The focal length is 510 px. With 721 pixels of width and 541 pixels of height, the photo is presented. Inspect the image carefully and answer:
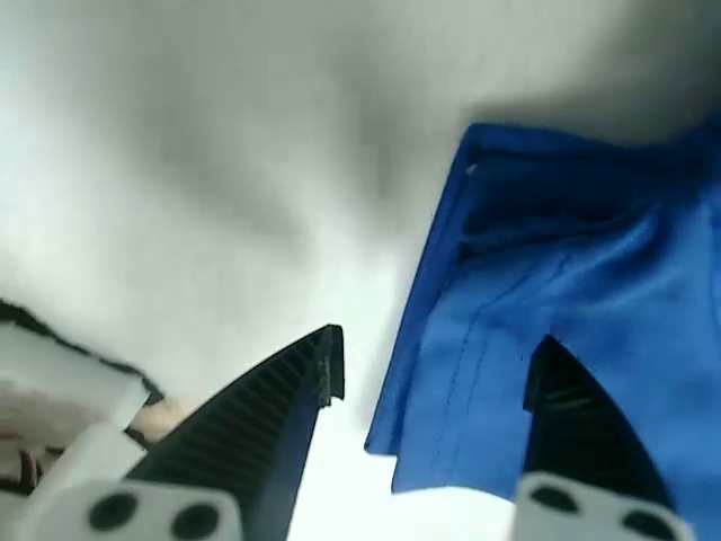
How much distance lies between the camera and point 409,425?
15.5cm

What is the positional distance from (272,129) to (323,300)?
48 millimetres

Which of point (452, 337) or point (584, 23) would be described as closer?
point (584, 23)

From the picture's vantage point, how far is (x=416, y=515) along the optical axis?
186 millimetres

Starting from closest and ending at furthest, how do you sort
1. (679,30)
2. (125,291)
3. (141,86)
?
(679,30), (141,86), (125,291)

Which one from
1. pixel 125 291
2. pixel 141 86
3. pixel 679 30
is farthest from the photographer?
pixel 125 291

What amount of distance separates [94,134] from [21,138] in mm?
22

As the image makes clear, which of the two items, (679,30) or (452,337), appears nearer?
(679,30)

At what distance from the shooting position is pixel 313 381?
0.113 m

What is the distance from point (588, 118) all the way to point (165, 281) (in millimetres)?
118

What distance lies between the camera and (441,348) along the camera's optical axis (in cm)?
14.0

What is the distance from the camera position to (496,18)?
100mm

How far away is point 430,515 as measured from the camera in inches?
7.25

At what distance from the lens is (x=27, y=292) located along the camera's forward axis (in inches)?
6.25

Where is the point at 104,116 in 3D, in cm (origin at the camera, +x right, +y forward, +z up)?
(-6.5, 12.5, 3.8)

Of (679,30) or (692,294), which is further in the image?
(692,294)

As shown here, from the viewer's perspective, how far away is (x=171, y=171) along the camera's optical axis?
129 millimetres

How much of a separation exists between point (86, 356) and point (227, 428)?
0.101 meters

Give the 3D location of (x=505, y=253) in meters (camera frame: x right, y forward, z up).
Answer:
(0.032, 0.122, 0.004)

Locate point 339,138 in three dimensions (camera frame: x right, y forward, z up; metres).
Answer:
(-0.008, 0.117, 0.031)

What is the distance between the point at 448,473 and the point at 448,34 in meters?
0.132

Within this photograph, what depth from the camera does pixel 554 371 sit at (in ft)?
0.370

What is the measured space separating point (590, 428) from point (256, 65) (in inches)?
3.98
